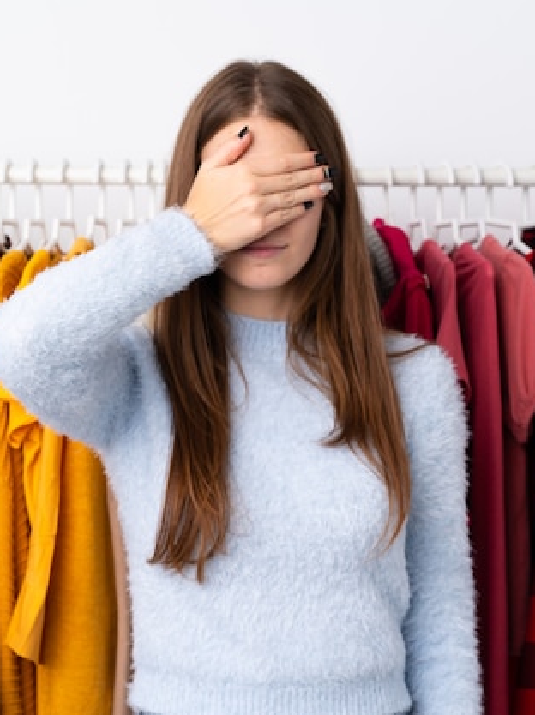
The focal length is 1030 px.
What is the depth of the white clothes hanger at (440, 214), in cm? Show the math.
Opposite edges: (446, 164), (451, 240)
Actual size ≈ 13.3 cm
Size in the image = √((451 - 446)² + (240 - 164)²) = 76 px
Distance from the camera = focal length · actual size / size in the image = 1030 · 13.3 / 76 = 180.2 cm
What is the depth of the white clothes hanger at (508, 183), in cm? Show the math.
Opposite edges: (508, 166), (506, 245)
Actual size ≈ 13.8 cm
Size in the image = √((508 - 506)² + (245 - 166)²) = 79 px
Distance from the camera = focal length · actual size / size in the image = 1030 · 13.8 / 79 = 179.9 cm
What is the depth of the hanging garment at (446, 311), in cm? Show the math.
Opposite edges: (431, 240), (468, 401)
Actual size ≈ 26.0 cm
Size in the image = √((468 - 431)² + (401 - 240)²) = 165 px
Distance from the camera = focal length · actual size / size in the image = 1030 · 26.0 / 165 = 162.3 cm
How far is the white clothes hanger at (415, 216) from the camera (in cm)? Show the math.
Opposite edges: (414, 166), (418, 246)
Actual size ≈ 13.8 cm
Size in the image = √((418 - 414)² + (246 - 166)²) = 80 px
Distance from the camera = focal length · actual size / size in the image = 1030 · 13.8 / 80 = 177.7 cm
